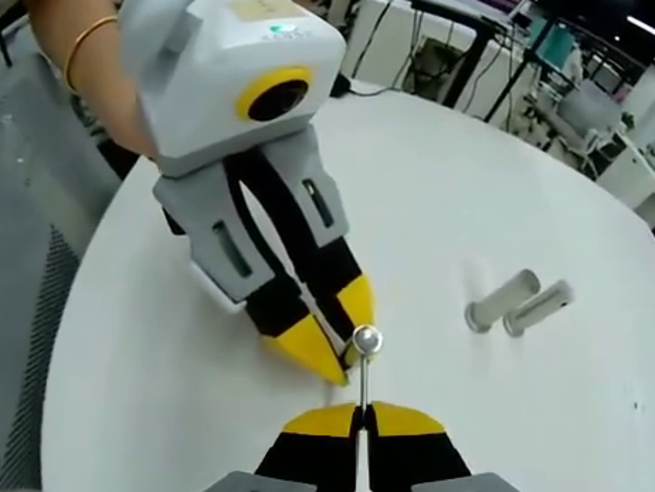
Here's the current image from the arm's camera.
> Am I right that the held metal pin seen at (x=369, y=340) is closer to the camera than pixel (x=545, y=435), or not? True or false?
true
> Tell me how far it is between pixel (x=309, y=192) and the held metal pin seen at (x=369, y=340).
About 8 centimeters, straight-line.
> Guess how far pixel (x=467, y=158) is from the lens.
It's about 35 centimeters away.
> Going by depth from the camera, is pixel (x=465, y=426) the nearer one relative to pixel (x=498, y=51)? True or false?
true
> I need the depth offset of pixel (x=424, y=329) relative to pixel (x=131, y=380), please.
The gap is 6 centimeters.
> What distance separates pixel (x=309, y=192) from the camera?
Maybe 15 centimeters.
